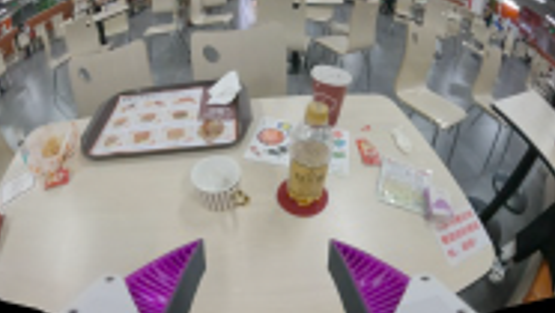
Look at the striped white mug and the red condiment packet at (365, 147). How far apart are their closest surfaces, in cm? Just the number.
25.7

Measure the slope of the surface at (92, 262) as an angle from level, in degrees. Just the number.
0

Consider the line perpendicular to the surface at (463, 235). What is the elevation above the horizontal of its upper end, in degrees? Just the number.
89

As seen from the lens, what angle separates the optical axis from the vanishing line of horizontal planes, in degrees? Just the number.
44

